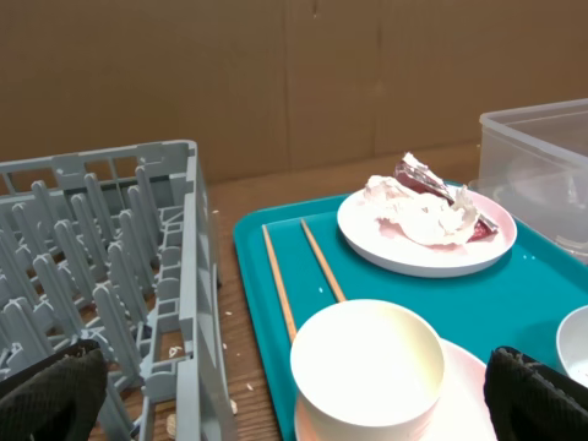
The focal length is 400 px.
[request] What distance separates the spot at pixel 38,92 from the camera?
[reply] Relative to the camera, the spot at pixel 38,92 sits at a depth of 504 mm.
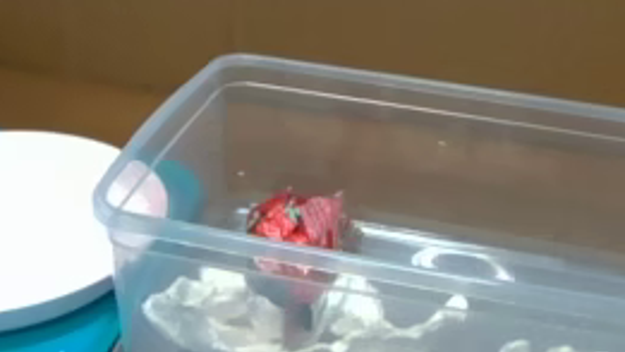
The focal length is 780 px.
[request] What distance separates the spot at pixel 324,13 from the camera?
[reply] Relative to the camera, the spot at pixel 324,13 sits at a depth of 603 mm.
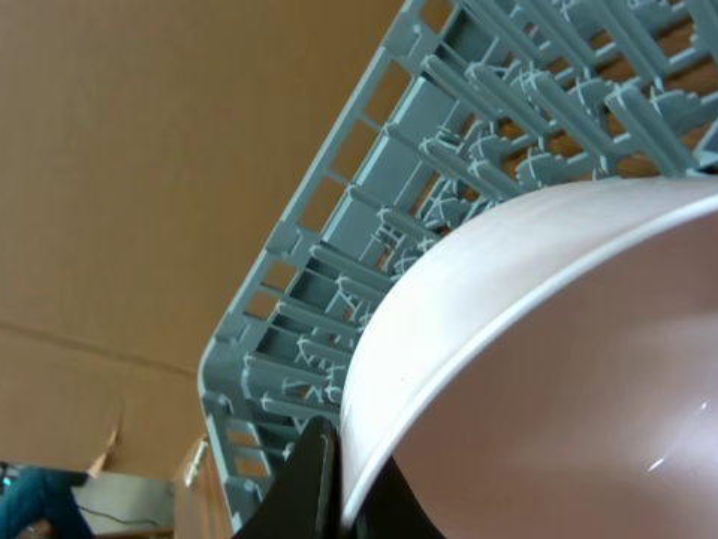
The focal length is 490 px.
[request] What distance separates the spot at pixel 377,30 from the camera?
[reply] Relative to the camera, the spot at pixel 377,30 sits at a depth of 479 mm.
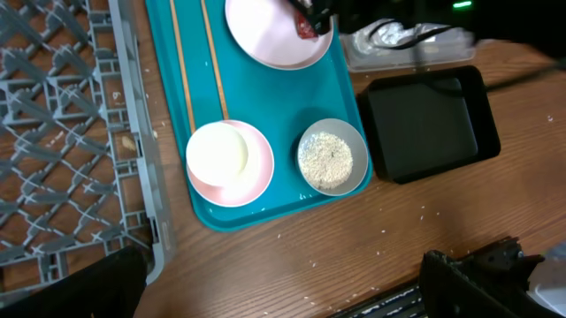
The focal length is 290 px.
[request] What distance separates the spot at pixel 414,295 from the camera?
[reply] Relative to the camera, the spot at pixel 414,295 sits at a depth of 496 mm.
